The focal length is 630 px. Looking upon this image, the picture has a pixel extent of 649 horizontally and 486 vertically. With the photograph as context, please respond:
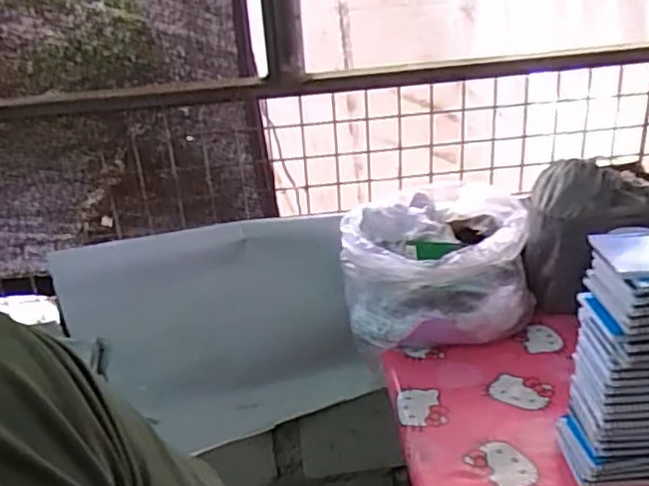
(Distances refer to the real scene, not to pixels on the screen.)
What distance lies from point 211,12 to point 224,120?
203 mm

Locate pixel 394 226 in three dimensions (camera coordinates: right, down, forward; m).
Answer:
(0.110, -0.026, 0.997)

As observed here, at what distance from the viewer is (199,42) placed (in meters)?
1.108

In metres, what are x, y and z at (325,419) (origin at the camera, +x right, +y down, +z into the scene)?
(0.002, 0.346, 1.233)

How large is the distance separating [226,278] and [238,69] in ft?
1.253

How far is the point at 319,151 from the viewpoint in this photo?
106.4cm

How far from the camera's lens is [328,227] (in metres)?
1.079

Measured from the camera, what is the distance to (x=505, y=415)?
0.859m

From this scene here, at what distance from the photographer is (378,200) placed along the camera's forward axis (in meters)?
1.134

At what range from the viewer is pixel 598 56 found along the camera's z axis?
1.045 m

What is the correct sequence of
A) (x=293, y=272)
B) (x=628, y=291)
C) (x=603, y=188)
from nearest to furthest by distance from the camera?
(x=628, y=291) < (x=603, y=188) < (x=293, y=272)

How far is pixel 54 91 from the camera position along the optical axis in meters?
0.990

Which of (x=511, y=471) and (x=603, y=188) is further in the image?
(x=603, y=188)

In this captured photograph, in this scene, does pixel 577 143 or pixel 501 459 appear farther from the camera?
pixel 577 143

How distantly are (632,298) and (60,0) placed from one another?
91.7 centimetres

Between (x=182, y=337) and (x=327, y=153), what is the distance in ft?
1.358

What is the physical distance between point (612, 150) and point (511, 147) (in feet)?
0.607

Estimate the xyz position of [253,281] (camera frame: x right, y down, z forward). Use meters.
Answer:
(-0.124, 0.067, 1.104)

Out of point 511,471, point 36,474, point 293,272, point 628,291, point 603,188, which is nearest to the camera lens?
point 36,474

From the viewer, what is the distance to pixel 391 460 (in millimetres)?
1291

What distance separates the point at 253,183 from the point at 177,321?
0.914 ft

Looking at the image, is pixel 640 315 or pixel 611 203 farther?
pixel 611 203

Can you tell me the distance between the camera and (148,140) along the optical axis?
1032 mm
